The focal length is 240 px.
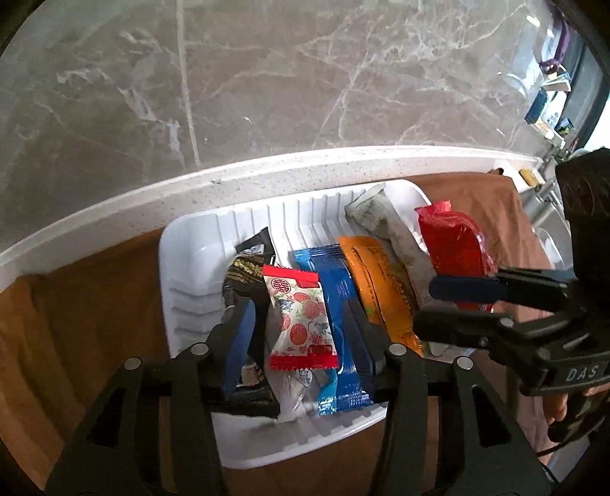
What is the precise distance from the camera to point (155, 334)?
148 millimetres

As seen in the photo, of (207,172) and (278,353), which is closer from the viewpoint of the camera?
(278,353)

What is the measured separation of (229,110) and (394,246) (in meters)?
0.169

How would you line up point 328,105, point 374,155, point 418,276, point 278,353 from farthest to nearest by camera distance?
point 374,155 > point 418,276 > point 328,105 > point 278,353

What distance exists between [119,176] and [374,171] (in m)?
0.229

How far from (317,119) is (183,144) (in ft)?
0.324

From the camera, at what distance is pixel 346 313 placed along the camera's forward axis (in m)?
0.110

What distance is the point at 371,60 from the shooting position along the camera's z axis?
4.97 inches

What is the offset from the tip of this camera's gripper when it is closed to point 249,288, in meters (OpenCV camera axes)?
(-0.032, -0.008, 0.018)

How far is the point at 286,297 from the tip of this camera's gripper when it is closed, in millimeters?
12

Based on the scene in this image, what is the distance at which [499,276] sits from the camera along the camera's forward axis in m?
0.115

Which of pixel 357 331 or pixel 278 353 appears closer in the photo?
pixel 357 331

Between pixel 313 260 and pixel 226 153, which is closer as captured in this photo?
pixel 226 153

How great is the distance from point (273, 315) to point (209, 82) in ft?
0.459

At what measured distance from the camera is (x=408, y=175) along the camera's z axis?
10.09 inches

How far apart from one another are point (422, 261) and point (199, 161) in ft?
0.615

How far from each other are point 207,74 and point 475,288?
0.691 feet

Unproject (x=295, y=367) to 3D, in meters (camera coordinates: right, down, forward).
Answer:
(-0.002, 0.064, 0.115)

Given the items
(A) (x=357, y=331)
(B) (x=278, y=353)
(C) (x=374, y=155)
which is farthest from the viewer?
(C) (x=374, y=155)

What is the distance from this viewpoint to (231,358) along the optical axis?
0.248 feet

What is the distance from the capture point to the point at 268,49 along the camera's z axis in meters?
0.100

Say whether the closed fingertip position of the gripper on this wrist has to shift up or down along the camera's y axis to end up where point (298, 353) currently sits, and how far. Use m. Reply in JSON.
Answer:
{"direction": "down", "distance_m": 0.023}

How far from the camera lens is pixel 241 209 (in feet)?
0.608

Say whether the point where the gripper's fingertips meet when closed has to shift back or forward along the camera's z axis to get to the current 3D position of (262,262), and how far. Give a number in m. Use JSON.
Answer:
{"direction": "forward", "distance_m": 0.033}

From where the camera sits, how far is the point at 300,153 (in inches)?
7.19

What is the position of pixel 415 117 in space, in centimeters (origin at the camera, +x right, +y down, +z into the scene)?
(11.9, -13.4, 19.6)

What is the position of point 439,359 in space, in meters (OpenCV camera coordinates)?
(0.115, 0.092, 0.153)
